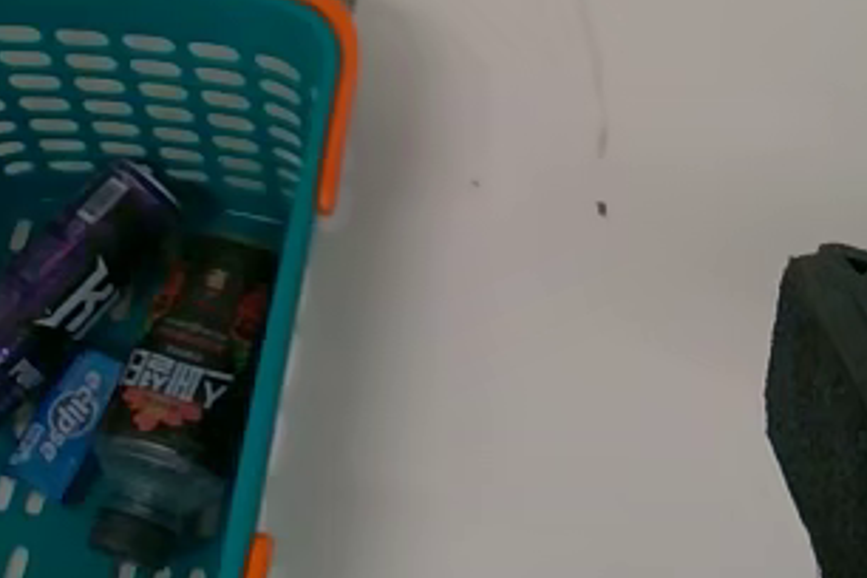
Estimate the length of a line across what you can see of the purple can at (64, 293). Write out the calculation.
True size: about 5.2 cm
Edges: (23, 252), (96, 324)
Size in the image = sqrt((96 - 23)^2 + (324 - 252)^2) = 103 px
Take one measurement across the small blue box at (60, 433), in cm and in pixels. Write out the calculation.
True size: about 7.2 cm
Edges: (35, 485), (101, 353)
Size in the image = sqrt((101 - 35)^2 + (485 - 353)^2) = 148 px
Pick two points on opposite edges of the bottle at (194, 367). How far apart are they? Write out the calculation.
True size: about 16.1 cm
Edges: (131, 558), (238, 238)
Size in the image = sqrt((238 - 131)^2 + (558 - 238)^2) = 337 px
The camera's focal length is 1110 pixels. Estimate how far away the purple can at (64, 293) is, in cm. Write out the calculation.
Distance = focal length * true size / size in the image = 1110 * 5.2 / 103 = 56.0 cm
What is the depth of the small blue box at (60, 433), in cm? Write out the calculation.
Distance = focal length * true size / size in the image = 1110 * 7.2 / 148 = 54.0 cm
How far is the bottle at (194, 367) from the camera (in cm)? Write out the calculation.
Distance = focal length * true size / size in the image = 1110 * 16.1 / 337 = 53.0 cm
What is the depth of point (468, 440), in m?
0.445
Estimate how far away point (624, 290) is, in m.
0.477
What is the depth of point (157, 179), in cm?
63.5
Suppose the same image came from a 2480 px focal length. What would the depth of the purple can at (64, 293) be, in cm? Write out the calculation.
Distance = focal length * true size / size in the image = 2480 * 5.2 / 103 = 125.2 cm
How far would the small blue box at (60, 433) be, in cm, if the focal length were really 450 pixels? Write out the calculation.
Distance = focal length * true size / size in the image = 450 * 7.2 / 148 = 21.9 cm
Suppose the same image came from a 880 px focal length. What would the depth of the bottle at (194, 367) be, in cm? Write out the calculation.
Distance = focal length * true size / size in the image = 880 * 16.1 / 337 = 42.0 cm
